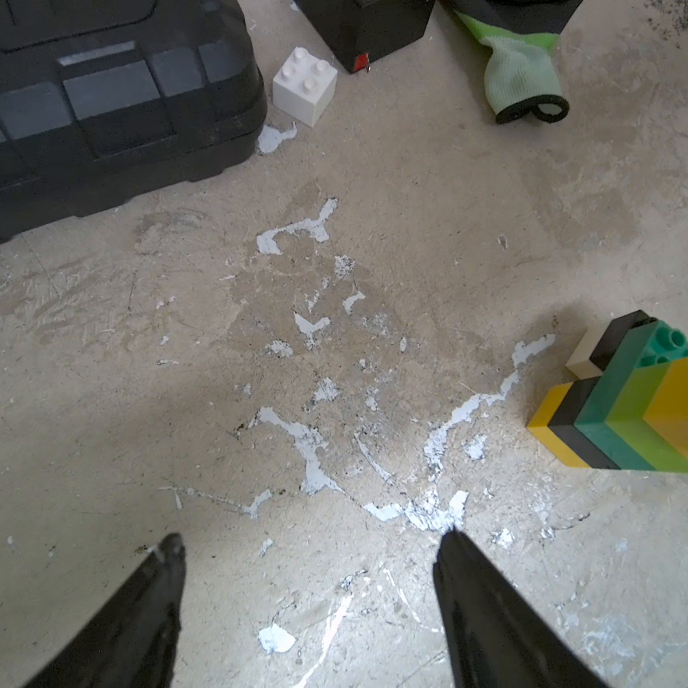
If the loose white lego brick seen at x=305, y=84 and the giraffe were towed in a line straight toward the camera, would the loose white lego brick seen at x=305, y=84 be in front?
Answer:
no
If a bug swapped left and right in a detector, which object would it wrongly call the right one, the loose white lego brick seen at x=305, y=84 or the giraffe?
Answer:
the loose white lego brick
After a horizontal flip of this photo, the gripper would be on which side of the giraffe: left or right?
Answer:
right
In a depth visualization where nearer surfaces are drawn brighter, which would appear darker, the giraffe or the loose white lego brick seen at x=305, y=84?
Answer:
the loose white lego brick
